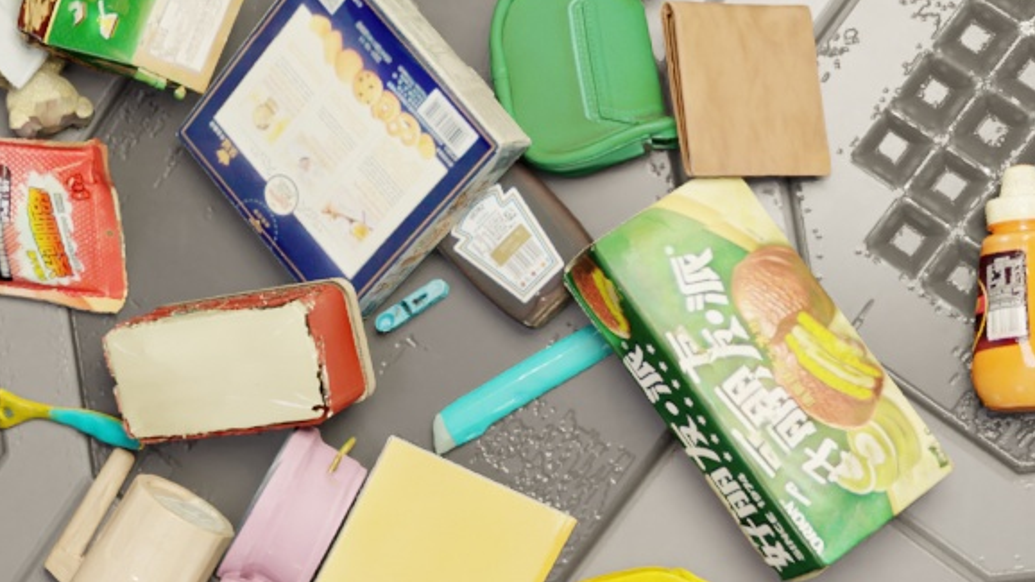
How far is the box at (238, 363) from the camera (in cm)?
108.8
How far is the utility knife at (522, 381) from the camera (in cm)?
109.7
